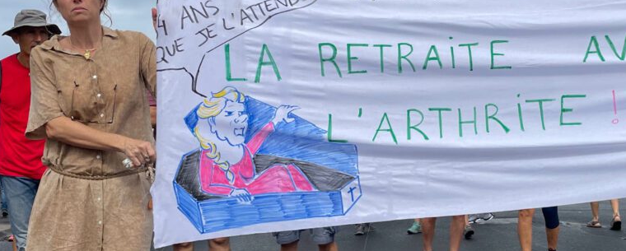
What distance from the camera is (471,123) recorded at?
10.6ft

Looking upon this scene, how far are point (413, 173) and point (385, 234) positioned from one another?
23.9ft

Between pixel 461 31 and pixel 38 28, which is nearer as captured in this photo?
pixel 461 31

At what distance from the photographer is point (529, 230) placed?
23.3 ft

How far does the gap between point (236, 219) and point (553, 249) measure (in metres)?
4.85

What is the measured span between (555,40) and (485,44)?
0.86ft

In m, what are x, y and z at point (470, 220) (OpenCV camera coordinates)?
(2.03, 1.23, 11.08)

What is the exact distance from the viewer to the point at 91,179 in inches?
134

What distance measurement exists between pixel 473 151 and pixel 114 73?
4.60 ft

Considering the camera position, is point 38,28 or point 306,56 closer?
point 306,56

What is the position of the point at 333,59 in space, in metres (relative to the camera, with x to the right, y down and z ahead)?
(0.08, -0.25, 3.24)

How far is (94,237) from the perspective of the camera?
3388 millimetres

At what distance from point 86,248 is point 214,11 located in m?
1.02

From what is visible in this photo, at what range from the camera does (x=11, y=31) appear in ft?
18.1

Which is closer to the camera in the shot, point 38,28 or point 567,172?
point 567,172

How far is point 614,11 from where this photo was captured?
10.4 ft

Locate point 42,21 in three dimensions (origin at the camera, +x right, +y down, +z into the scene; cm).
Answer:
(-165, -64, 547)

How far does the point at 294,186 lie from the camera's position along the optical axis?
10.6ft

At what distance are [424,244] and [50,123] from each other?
471 centimetres

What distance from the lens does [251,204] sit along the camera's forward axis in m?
3.24

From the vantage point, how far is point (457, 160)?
127 inches
